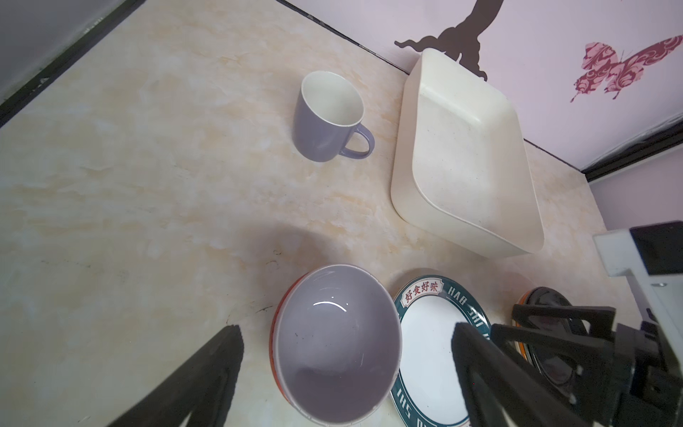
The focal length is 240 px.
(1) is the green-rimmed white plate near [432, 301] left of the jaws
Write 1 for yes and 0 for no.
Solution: 0
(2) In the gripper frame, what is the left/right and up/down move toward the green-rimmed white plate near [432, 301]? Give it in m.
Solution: 0.13 right; 0.18 down
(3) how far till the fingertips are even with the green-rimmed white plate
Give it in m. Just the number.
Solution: 0.18
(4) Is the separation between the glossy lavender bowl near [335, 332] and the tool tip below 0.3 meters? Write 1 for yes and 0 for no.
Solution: 1
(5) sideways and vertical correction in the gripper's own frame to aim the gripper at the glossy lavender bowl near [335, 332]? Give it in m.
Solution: 0.01 left; 0.15 down
